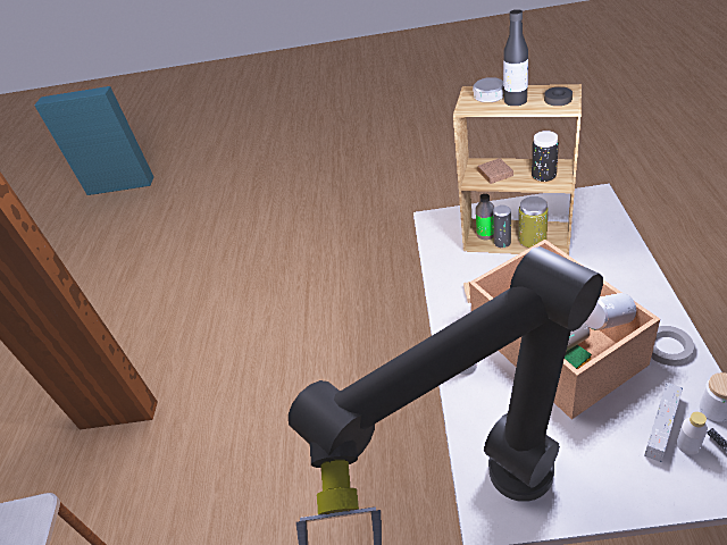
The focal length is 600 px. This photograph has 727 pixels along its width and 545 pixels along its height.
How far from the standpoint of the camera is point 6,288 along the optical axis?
2024 mm

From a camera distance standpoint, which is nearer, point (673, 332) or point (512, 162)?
point (673, 332)

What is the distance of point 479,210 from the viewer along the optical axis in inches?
71.73

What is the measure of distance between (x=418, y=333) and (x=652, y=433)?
1.429 meters

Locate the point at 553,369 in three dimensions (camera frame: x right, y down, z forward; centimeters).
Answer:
(34.7, 17.6, 106.3)

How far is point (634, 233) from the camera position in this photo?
1.800 meters

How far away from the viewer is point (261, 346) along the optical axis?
108.04 inches

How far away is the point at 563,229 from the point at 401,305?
3.516ft

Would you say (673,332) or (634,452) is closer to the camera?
(634,452)

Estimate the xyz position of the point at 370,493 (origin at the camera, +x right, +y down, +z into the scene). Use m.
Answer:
(0.029, 0.788, 2.125)

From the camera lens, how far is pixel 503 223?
1.773m

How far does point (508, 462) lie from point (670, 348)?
1.920 ft

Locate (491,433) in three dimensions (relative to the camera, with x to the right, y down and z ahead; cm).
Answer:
(26.8, 33.6, 123.1)

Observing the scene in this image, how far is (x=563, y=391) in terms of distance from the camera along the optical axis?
1.344 meters

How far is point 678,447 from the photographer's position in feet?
4.180

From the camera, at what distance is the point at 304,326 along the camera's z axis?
279.3cm

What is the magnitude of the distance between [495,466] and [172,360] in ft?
6.206

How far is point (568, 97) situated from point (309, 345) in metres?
1.626

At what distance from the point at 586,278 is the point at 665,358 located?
0.644 metres

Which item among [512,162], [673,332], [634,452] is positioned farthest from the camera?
[512,162]

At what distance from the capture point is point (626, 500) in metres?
1.215

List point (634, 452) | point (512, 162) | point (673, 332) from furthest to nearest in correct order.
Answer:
point (512, 162)
point (673, 332)
point (634, 452)
